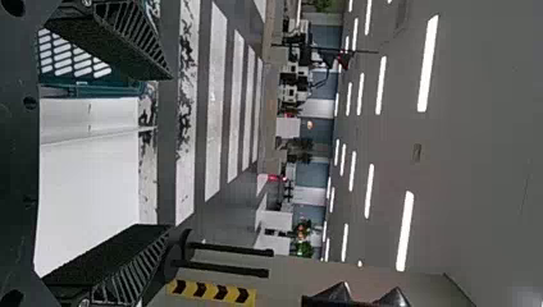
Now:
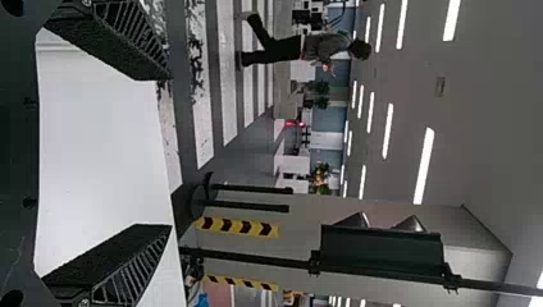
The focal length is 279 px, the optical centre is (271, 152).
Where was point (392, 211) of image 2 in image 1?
[375, 279]
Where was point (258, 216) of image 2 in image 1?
[235, 281]
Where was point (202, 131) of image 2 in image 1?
[184, 186]
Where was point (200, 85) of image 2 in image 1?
[186, 140]
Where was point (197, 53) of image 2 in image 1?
[187, 110]
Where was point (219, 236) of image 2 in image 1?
[192, 301]
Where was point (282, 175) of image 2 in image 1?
[263, 231]
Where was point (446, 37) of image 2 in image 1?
[420, 108]
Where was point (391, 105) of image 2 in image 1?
[372, 165]
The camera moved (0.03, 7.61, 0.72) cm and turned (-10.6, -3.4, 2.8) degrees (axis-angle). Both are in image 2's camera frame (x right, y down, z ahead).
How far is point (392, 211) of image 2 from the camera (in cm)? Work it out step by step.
Same point in image 1: (375, 279)
Lens distortion: small
Corrected for the turn = (375, 279) rotated by (10.6, 3.4, -2.8) degrees = (392, 218)
Disparity in y = 218 - 211 = 7 px, too small to triangulate
Depth by eye: about 288.1 cm
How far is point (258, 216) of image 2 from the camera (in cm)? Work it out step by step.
Same point in image 1: (235, 281)
Lens distortion: small
Corrected for the turn = (235, 281) rotated by (10.6, 3.4, -2.8) degrees = (258, 223)
Disparity in y = 223 - 216 = 7 px, too small to triangulate
Depth by eye: about 279.7 cm
